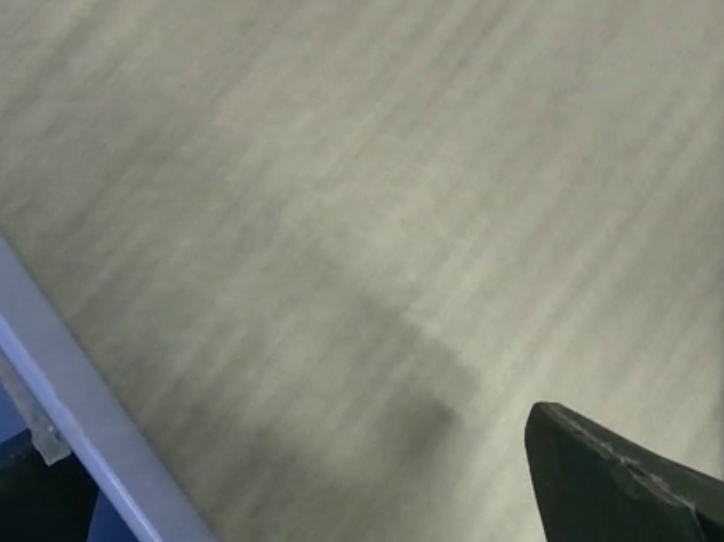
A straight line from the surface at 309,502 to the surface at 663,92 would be 5.6 in long.
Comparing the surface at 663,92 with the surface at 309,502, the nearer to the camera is the surface at 309,502.
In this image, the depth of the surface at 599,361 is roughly 7.1 in.
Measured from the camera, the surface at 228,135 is 6.4 in away.
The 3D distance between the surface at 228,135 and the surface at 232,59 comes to 0.7 in.
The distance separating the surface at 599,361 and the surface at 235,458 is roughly 3.8 in.
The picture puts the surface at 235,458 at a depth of 6.2 in.
